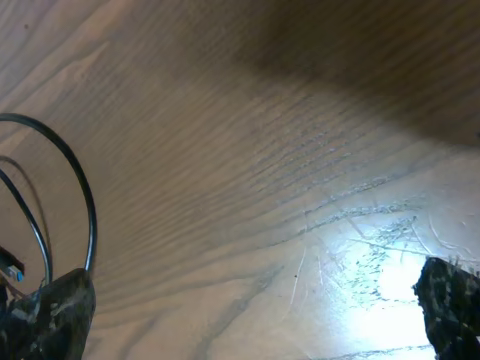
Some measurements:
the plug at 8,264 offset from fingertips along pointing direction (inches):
6.9
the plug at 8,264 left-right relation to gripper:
left
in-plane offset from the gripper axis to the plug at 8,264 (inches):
left by 9.2 and down by 5.3
